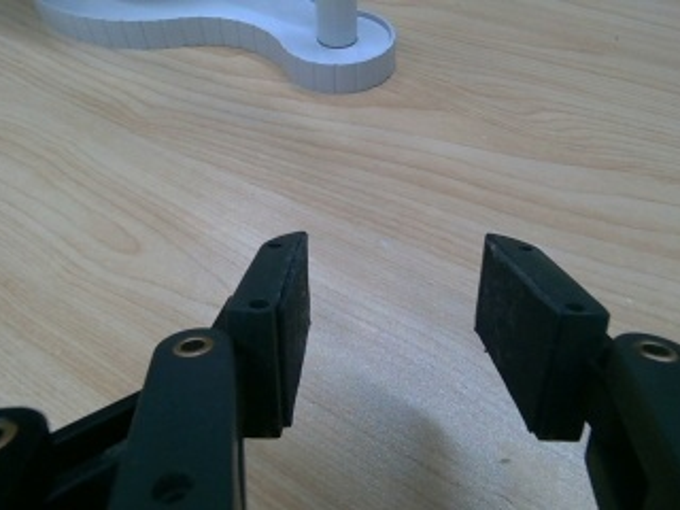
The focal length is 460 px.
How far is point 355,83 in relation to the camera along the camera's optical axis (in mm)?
220

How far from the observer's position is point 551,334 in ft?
0.24

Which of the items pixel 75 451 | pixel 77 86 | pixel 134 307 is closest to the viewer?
pixel 75 451

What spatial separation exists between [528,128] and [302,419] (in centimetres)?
16.0

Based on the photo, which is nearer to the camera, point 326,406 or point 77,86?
point 326,406

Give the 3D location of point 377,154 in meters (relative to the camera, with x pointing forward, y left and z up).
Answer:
(0.195, -0.016, 0.043)

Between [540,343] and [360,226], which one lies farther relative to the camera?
[360,226]

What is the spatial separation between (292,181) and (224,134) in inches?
1.72

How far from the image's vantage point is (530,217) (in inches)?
6.72

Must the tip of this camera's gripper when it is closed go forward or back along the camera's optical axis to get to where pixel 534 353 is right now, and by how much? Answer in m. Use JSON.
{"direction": "back", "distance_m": 0.035}

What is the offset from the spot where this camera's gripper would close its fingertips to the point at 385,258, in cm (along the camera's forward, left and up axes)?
(4.7, -0.3, 0.5)

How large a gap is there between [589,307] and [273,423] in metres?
0.06

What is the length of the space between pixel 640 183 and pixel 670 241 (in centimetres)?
3.1

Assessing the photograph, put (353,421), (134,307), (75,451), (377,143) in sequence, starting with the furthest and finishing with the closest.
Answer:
1. (377,143)
2. (134,307)
3. (353,421)
4. (75,451)

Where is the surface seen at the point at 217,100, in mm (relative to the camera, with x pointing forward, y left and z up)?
(220, 58, 73)

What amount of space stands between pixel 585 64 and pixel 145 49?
0.23 m

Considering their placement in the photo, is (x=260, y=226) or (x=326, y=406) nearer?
(x=326, y=406)

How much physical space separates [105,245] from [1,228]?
0.135 feet

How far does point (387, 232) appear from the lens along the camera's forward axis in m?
0.17

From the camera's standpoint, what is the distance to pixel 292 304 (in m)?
0.08

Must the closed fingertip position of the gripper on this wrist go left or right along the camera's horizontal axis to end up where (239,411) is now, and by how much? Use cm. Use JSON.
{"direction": "left", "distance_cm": 2.6}

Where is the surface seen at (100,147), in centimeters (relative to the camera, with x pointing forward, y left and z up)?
(19.9, 10.1, 4.6)

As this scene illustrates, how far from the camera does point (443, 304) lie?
14.7 cm

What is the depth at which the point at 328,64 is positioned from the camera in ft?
0.70

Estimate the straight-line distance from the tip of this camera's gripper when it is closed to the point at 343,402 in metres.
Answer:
0.04

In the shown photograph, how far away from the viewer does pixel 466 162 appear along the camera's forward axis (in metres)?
0.19

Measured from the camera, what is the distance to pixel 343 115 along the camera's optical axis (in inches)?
8.31
